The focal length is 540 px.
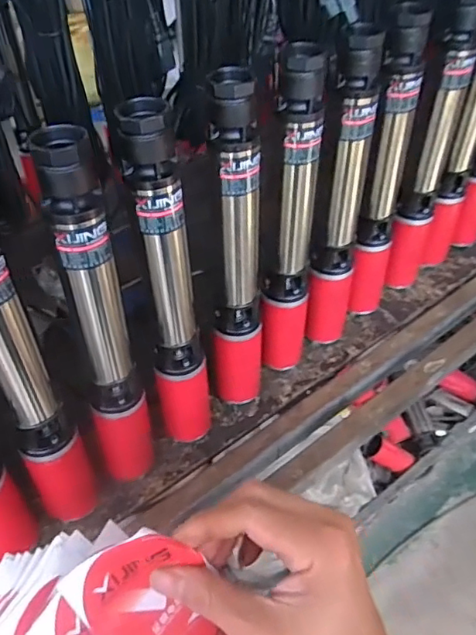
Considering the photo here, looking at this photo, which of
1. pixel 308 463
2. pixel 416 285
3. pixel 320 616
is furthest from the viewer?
pixel 416 285

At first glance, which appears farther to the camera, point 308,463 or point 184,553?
point 308,463

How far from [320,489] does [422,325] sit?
0.679 m

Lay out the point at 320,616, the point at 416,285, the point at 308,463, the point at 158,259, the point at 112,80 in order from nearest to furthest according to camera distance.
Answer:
1. the point at 320,616
2. the point at 158,259
3. the point at 112,80
4. the point at 308,463
5. the point at 416,285

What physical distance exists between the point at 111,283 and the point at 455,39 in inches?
24.98

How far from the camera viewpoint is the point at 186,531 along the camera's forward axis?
0.927 feet

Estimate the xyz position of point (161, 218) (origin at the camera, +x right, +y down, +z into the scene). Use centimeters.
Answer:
(-8.4, -10.7, 58.4)

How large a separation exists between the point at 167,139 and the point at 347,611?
1.481 ft

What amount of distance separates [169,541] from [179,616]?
0.046 meters

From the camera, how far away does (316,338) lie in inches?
39.45

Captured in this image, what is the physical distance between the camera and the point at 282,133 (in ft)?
2.235

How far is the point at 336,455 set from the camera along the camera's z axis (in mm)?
864

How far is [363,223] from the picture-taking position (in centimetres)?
93.8

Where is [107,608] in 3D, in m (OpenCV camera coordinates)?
(-0.067, 0.149, 0.271)

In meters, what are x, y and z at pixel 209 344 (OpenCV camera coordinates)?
(-0.047, 0.044, 0.867)

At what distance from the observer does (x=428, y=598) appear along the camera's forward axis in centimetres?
149.2

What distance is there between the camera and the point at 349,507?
1535 mm

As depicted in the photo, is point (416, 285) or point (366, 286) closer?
point (366, 286)

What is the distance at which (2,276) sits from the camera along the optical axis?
49.7cm

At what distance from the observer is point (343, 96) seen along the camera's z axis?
0.718m

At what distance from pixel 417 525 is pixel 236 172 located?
4.641ft

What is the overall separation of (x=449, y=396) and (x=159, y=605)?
5.997ft

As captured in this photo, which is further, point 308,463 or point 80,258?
point 308,463
